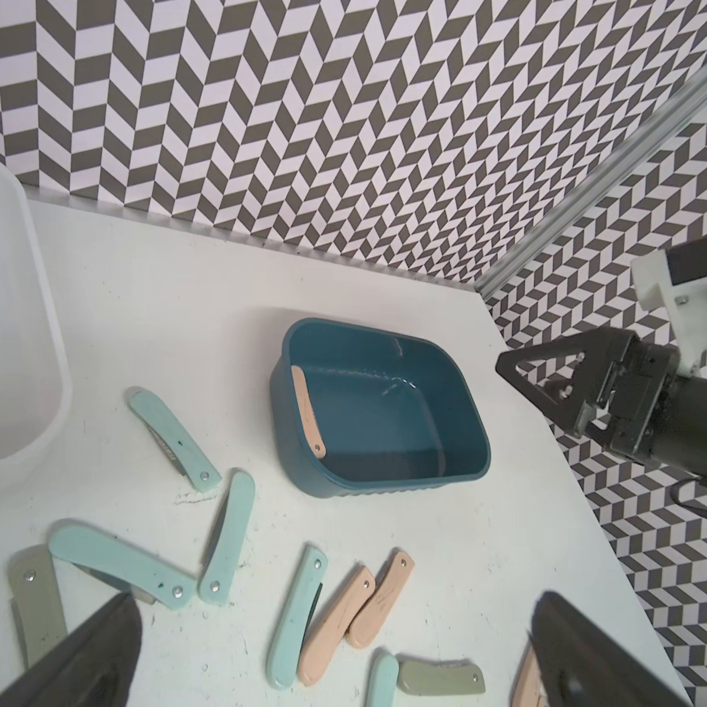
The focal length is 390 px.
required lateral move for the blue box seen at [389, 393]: Right.
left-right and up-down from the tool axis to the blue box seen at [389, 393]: 9 cm to the right; 16 cm down.
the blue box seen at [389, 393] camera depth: 51 cm.
